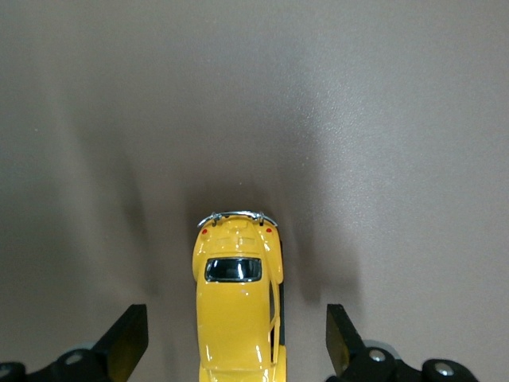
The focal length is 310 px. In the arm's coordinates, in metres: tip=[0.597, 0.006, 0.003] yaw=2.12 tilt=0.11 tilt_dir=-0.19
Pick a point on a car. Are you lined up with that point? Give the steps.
Car: at (238, 310)
Spot straight below the gripper: (237, 311)
Gap right in the picture ≈ 0.005 m
Gap up in the picture ≈ 0.018 m
Picture right, in the arm's axes = (cos(yaw), sin(yaw)) = (cos(2.12), sin(2.12)) = (-0.522, 0.853)
Picture up, in the arm's axes = (-sin(yaw), cos(yaw)) = (-0.853, -0.522)
Move = gap right * picture right + gap up * picture up = 0.005 * (-0.522, 0.853) + 0.018 * (-0.853, -0.522) = (-0.018, -0.005) m
Target = tip + move = (0.597, 0.006) + (-0.018, -0.005) = (0.579, 0.001) m
Distance to move = sqrt((-0.018)^2 + (-0.005)^2) = 0.019 m
Lined up (within 0.02 m)? 0.019 < 0.02, so yes
